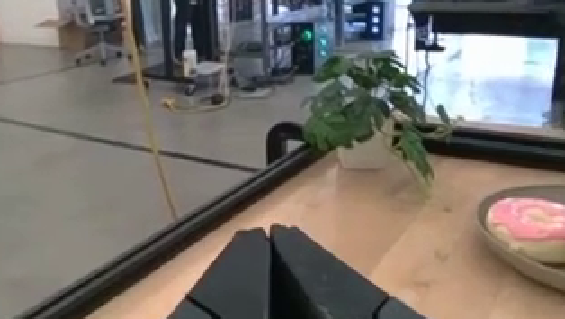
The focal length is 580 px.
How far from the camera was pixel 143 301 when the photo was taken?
44.8cm

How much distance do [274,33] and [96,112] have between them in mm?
1506

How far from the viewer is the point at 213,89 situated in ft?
14.16

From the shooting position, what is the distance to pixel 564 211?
519mm

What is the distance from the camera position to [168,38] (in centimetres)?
448.4

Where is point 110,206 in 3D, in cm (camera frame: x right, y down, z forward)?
(-76.7, 20.9, 252.9)

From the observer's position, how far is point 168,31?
4461 mm

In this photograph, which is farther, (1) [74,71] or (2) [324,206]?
(1) [74,71]

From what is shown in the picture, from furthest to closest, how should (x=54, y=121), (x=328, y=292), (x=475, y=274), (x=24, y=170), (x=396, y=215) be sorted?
(x=54, y=121) → (x=24, y=170) → (x=396, y=215) → (x=475, y=274) → (x=328, y=292)

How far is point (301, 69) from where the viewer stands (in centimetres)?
464.0

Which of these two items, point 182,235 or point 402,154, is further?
point 402,154

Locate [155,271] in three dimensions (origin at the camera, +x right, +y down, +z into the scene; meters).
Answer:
(-0.108, 0.094, 0.487)

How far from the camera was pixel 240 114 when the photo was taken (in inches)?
148.98

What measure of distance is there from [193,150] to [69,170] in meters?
0.67

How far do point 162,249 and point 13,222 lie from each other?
2.18 meters

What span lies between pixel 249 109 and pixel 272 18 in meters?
0.90

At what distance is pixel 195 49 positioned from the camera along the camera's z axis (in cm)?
453.7

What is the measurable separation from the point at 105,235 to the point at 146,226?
0.563 ft

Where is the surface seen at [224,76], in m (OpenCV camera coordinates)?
(-0.436, -0.605, 4.227)

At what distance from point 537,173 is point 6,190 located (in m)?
2.61

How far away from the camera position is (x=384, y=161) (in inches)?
26.81

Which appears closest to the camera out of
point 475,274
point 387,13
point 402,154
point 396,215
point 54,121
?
point 475,274

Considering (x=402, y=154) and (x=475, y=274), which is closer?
(x=475, y=274)
